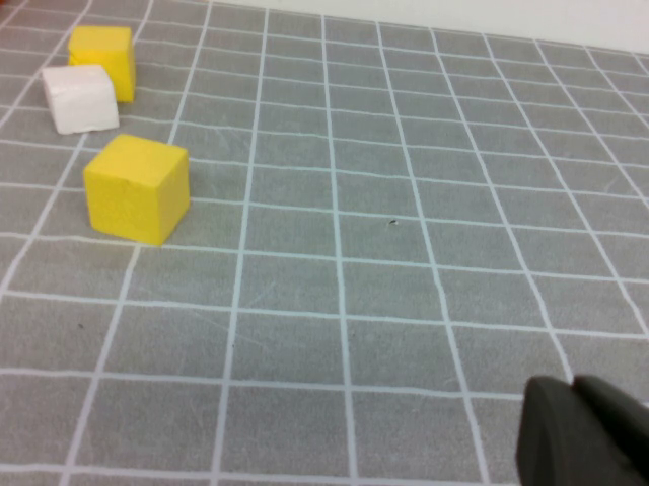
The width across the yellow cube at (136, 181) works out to 2.1 in.
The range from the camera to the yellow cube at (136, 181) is 10.9 in.
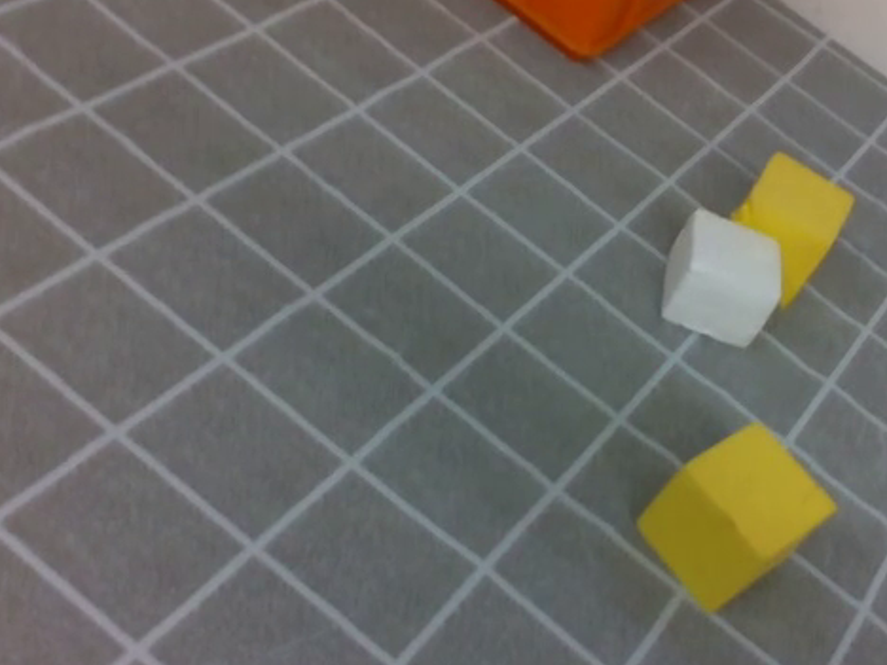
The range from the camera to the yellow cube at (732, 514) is 12.6 in.
